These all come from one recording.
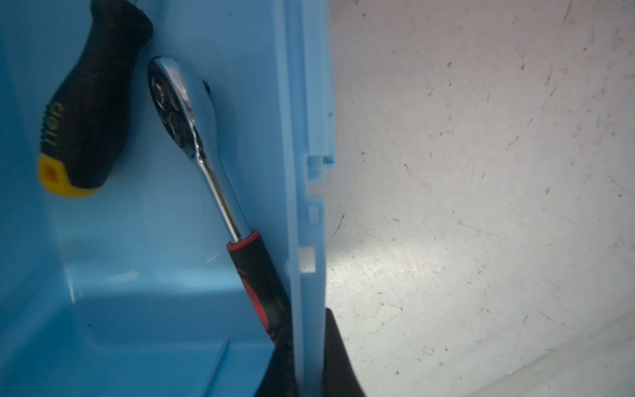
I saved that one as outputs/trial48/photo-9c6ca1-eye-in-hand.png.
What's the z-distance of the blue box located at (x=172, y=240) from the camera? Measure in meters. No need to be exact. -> The camera is 0.13 m from the blue box located at (x=172, y=240).
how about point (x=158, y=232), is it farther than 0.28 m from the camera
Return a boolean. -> False
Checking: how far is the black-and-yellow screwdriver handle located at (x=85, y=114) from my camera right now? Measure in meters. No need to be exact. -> It's about 0.10 m away.
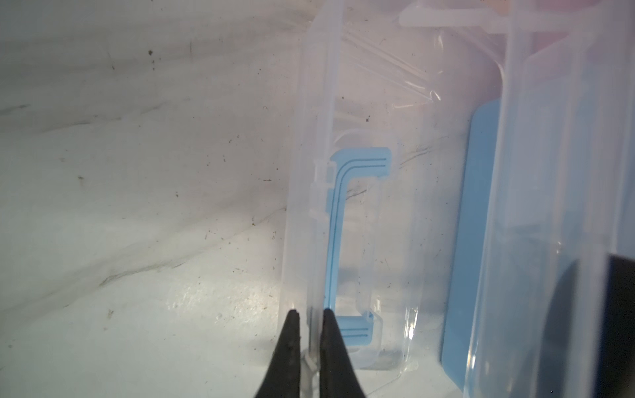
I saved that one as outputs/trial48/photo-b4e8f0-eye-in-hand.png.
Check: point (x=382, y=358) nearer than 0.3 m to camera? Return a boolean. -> True
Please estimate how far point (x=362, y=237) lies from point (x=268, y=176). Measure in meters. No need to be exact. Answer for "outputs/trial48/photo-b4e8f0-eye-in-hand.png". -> It comes to 0.09 m.
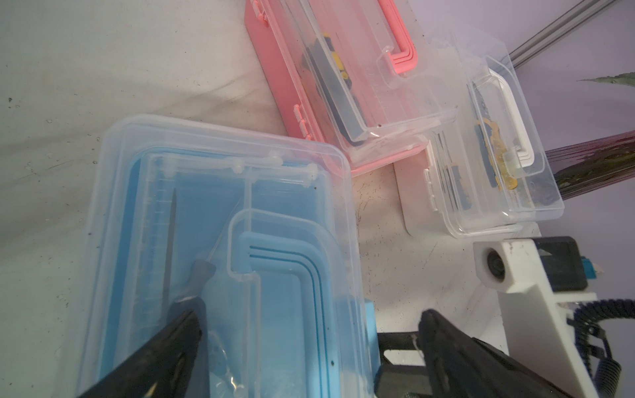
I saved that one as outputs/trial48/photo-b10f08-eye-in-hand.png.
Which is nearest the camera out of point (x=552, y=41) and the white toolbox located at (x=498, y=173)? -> Pretty sure it's the white toolbox located at (x=498, y=173).
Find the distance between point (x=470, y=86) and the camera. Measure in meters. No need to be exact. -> Maybe 0.30 m.
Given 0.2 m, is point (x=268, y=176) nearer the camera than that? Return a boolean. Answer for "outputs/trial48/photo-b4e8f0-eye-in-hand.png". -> True
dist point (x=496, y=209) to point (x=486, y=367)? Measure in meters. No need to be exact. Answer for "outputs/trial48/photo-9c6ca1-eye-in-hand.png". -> It's about 0.10 m.
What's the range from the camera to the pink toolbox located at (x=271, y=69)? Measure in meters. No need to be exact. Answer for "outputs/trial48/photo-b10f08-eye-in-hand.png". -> Approximately 0.27 m.
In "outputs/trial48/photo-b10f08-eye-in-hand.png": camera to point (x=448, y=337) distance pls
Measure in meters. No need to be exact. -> Roughly 0.08 m from the viewpoint.
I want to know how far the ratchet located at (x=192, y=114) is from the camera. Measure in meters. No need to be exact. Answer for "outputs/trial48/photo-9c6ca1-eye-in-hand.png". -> It's 0.10 m away.
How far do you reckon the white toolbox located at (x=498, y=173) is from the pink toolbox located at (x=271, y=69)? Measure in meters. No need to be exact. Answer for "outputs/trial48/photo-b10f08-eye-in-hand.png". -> My estimate is 0.31 m.
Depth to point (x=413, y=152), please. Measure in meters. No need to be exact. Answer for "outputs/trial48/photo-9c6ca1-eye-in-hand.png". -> Roughly 0.12 m.
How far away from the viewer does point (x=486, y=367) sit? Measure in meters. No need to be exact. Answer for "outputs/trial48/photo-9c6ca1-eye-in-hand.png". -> Estimated at 0.15 m.
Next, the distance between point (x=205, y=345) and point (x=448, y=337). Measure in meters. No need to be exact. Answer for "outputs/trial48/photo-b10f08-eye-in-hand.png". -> roughly 0.10 m
